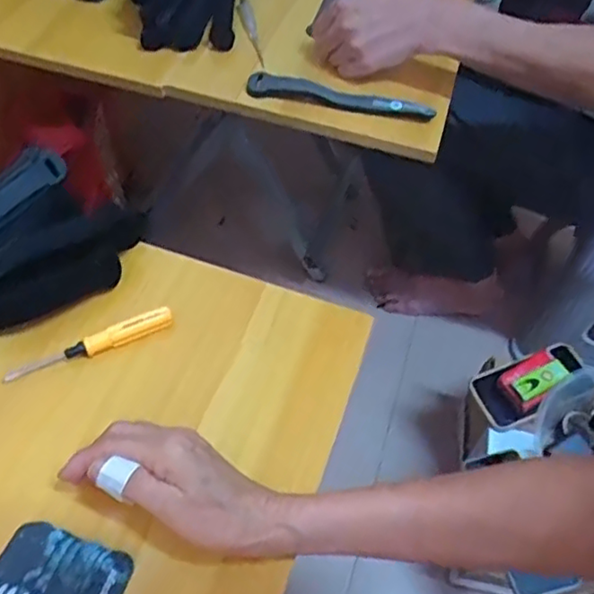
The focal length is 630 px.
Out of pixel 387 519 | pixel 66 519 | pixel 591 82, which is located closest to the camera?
pixel 387 519

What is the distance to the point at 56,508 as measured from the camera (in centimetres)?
41.2

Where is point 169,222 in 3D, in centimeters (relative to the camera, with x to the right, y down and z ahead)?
(-25.8, -15.1, 127.4)

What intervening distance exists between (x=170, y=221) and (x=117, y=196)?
0.735 feet

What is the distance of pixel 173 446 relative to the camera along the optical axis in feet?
1.235

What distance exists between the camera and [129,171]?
48.29 inches

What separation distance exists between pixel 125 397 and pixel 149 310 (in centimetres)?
7.4

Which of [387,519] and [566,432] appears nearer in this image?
[387,519]

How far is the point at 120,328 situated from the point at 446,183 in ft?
2.352

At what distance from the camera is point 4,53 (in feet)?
2.316

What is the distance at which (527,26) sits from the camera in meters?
0.606

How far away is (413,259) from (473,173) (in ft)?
1.083

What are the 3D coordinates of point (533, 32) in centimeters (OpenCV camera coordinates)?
(23.0, -25.7, 61.3)

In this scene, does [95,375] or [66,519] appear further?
[95,375]

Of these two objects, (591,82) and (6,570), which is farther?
(591,82)

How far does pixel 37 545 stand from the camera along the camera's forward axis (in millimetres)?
395

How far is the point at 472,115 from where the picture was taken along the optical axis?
32.71 inches

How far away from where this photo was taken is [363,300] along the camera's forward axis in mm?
1154

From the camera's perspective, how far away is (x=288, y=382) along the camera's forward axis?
1.649 ft

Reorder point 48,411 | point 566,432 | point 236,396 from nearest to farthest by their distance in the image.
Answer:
1. point 48,411
2. point 236,396
3. point 566,432

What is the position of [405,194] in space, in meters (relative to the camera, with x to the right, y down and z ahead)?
(0.196, -0.186, 1.141)

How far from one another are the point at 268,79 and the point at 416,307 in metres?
0.581

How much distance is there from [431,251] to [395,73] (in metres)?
0.569
